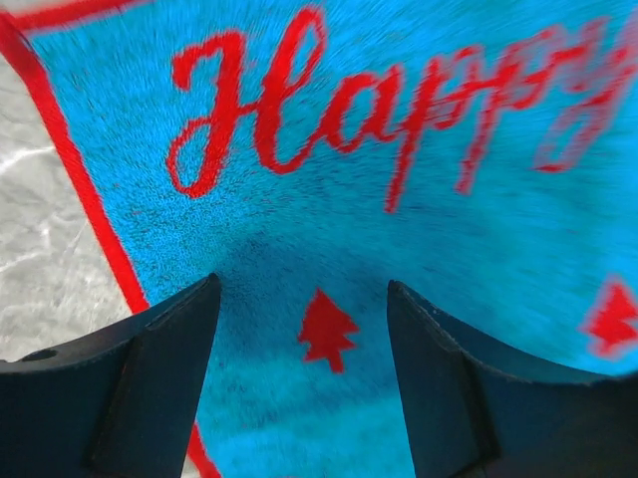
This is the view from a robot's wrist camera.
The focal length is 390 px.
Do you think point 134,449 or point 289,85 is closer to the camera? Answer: point 134,449
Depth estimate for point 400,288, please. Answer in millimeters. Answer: 134 mm
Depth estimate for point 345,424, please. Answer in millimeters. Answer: 174 mm
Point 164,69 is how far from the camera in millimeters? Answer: 130 mm
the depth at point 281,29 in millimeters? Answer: 128 mm
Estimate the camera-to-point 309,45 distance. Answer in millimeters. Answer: 129 mm
